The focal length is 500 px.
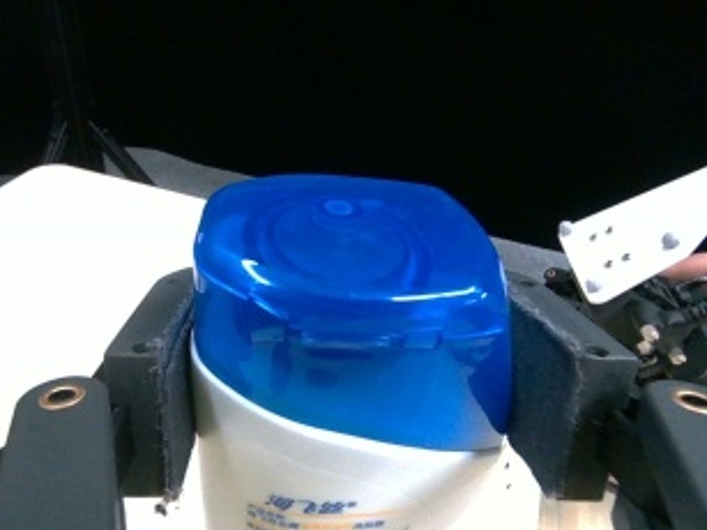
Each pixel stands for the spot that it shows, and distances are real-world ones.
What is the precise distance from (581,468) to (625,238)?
0.592 ft

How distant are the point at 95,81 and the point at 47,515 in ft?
4.919

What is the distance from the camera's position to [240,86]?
1171 millimetres

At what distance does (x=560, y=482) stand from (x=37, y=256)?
1.248ft

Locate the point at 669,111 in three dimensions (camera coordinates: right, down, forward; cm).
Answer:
(57.3, -28.0, 98.0)

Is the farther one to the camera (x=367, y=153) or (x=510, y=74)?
(x=367, y=153)

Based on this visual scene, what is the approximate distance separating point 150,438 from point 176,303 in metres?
0.023

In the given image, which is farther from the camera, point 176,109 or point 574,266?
point 176,109

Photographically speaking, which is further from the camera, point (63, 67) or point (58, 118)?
point (58, 118)

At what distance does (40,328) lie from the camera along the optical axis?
0.972 feet

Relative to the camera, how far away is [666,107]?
97.7 cm

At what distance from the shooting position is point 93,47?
4.015ft

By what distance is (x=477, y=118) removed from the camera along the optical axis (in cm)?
107.5

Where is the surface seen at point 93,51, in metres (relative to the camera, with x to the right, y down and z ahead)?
(-0.674, -0.553, 1.230)

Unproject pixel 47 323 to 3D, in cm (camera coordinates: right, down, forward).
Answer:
(-19.7, 3.8, 30.1)

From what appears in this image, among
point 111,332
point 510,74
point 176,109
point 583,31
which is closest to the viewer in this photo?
point 111,332

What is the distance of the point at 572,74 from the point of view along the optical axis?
980 millimetres

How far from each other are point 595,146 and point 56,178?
0.984m

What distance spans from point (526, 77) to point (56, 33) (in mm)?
1062

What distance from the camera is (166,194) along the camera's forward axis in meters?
0.441

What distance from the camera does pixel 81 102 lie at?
1.263m

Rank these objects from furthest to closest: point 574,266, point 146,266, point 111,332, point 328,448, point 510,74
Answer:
point 510,74 → point 146,266 → point 111,332 → point 574,266 → point 328,448

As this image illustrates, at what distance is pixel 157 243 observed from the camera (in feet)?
1.253
